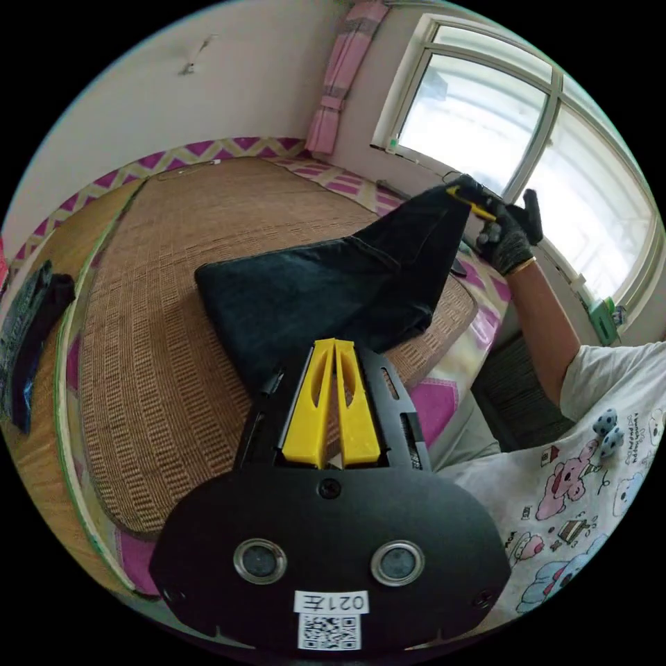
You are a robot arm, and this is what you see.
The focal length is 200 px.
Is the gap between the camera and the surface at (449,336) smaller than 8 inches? No.
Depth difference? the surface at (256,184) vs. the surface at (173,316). Looks like 17 inches.
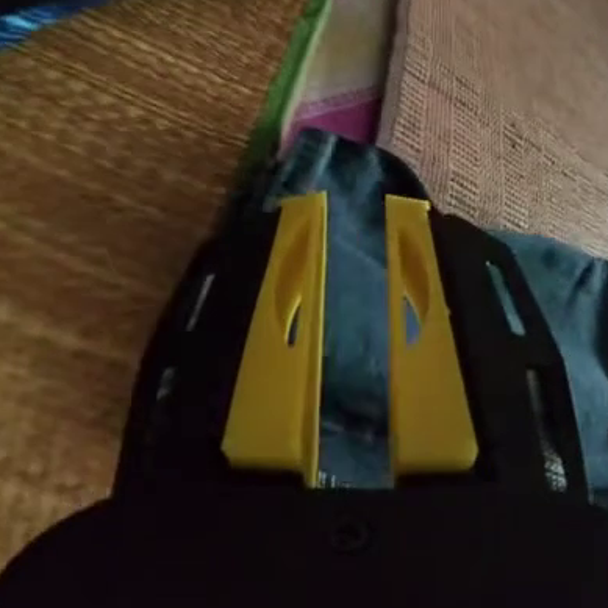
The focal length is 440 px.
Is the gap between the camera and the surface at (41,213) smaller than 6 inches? No.
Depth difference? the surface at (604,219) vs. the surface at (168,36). Looks like 8 inches.
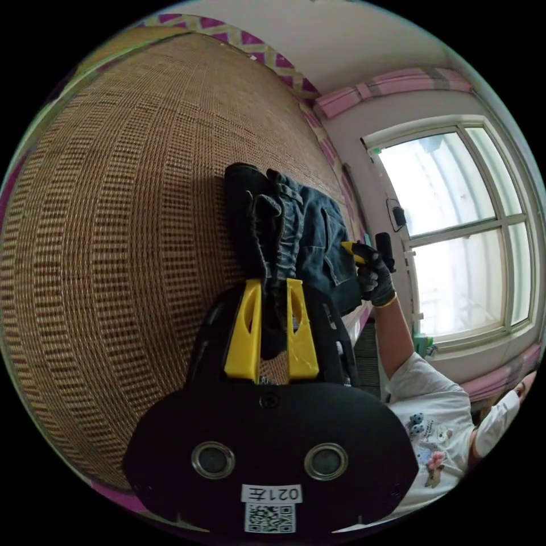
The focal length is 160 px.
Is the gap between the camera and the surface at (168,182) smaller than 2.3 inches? No.
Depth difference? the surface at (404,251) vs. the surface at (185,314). Looks like 37 inches.
